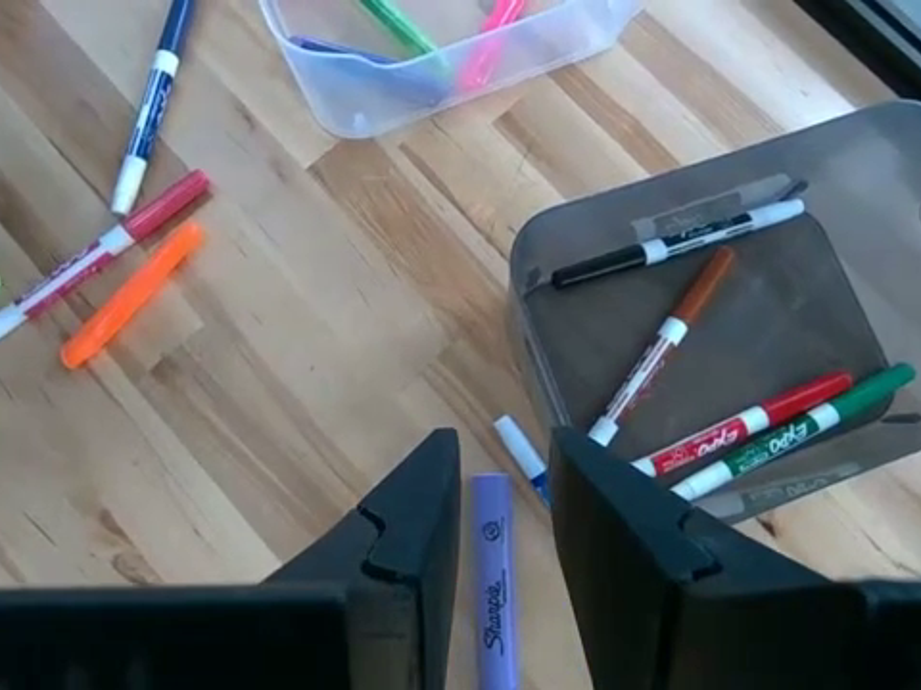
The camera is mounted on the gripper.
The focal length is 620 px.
Q1. Based on this wrist cam shot, is the blue marker seen at x=173, y=39 left of where the TCP is now? Answer yes or no.
A1. yes

Q2. What's the depth of the pink marker seen at x=142, y=223 in this frame? Measure in m.
A2. 0.304 m

Q3. Work out how far left or right the orange marker seen at x=146, y=280 is from the claw. Measure in m.
A3. 0.157 m left

Q4. Is the pink marker seen at x=142, y=223 leftward or rightward of the gripper?
A4. left

Q5. Still short of the red marker seen at x=808, y=395 after the jaws advance 0.24 m straight ahead? Answer yes or no.
A5. no

